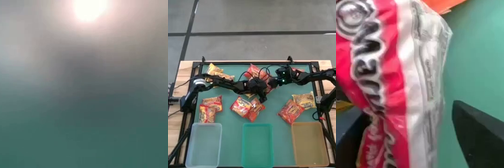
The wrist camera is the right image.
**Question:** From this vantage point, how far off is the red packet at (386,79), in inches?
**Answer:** 2.6 in

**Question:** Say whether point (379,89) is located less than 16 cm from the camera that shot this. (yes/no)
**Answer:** yes

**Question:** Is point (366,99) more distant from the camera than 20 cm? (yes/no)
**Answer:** no

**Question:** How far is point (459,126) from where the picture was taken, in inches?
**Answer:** 4.1 in

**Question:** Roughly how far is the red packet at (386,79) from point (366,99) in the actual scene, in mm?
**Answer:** 12 mm

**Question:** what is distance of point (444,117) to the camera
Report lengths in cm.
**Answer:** 15.1 cm

